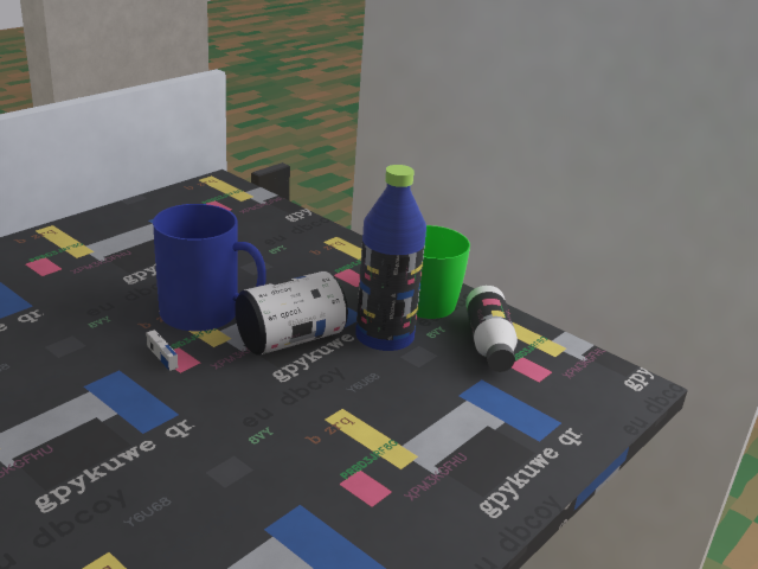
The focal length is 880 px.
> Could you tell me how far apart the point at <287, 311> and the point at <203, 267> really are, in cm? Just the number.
11
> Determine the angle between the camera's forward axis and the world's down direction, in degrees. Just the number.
60
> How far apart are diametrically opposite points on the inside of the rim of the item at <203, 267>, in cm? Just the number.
9
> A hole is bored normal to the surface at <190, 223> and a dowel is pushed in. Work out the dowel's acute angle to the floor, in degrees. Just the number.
0
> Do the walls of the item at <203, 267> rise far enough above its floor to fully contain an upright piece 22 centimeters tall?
no
